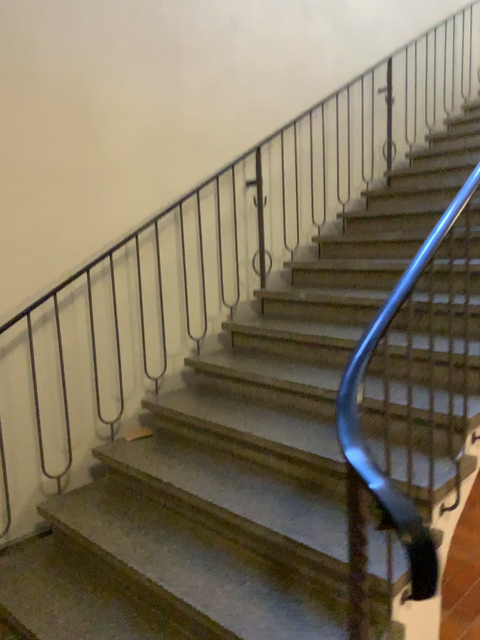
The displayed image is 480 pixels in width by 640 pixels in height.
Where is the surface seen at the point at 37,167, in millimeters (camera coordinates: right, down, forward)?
(-967, -699, 2547)

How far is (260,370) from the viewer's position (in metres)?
2.74

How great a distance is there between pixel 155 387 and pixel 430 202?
7.27 feet

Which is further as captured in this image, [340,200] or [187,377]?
[340,200]

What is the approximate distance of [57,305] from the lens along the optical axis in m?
2.67

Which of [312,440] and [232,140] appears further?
[232,140]

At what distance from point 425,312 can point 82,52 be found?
209 centimetres

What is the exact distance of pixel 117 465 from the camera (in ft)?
8.32

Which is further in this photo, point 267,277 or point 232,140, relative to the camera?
point 267,277

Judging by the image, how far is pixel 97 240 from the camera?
2814mm

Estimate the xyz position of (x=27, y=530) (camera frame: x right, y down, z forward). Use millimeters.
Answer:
(-976, 1002, 2449)

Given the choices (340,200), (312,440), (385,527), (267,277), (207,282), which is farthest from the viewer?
(340,200)

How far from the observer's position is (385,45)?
4.45 meters

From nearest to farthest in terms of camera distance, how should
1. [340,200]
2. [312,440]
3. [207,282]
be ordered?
[312,440]
[207,282]
[340,200]

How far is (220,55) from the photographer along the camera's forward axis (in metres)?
3.28

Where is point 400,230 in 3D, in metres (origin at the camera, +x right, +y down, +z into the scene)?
(1.05, -0.54, 3.46)

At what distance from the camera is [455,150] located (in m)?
3.98

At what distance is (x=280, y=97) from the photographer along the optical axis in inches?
145

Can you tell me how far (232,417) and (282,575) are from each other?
0.83m

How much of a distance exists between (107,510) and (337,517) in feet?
3.41

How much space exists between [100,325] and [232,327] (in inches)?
32.2

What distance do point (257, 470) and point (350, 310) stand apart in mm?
1043

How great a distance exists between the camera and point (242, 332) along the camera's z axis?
3.17 m
